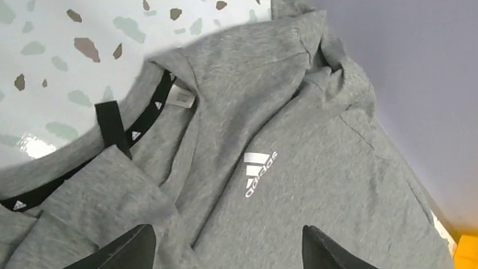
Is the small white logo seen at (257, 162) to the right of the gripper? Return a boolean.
true

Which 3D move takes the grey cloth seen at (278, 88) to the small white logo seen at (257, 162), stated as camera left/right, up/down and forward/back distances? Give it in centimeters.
left by 2.0 centimetres, down by 7.0 centimetres, forward by 0.3 centimetres

